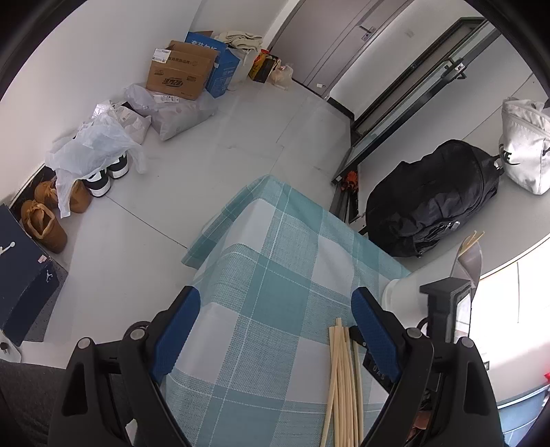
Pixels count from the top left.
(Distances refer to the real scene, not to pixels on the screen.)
Pixel (384,165) and pixel (195,403): distance? The distance is about 1211 mm.
Using depth, how far is pixel (169,322) from pixel (170,140)? It comes to 887 mm.
how much further back is pixel (384,165) compared to pixel (170,140) It's 248 mm deeper.
Between pixel (169,322) and pixel (195,403), which is at greater depth? It would be pixel (195,403).
Let me know the depth of pixel (171,231). Maybe 608 mm.
